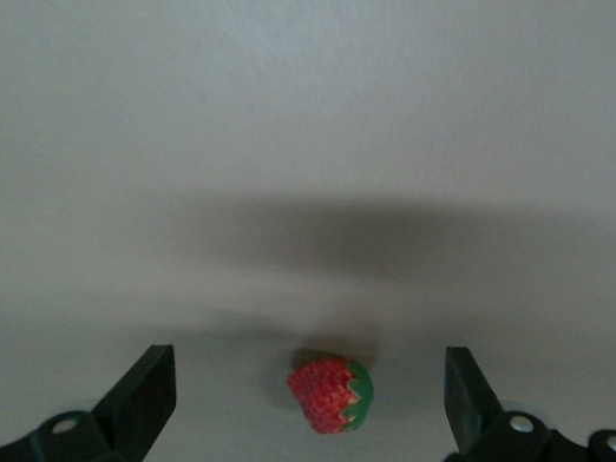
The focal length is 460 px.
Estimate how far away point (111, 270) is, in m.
0.21
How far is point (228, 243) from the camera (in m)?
0.20
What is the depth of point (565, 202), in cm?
20.4
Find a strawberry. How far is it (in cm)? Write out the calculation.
Pixel: (333, 395)
Endpoints: (317, 359), (352, 429)
Size in pixels = sqrt((352 - 317)^2 + (429 - 359)^2) = 78 px
Physical size ≈ 3.3 cm
Distance = focal length * physical size / size in pixels = 460 * 3.3 / 78 = 19.5 cm
